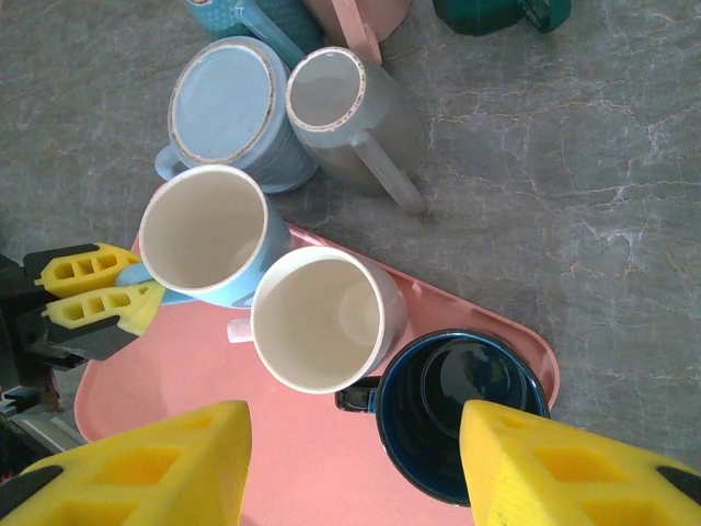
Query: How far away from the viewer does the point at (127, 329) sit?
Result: about 263 mm
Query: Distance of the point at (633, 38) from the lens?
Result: about 288 mm
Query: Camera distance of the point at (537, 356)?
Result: about 284 mm
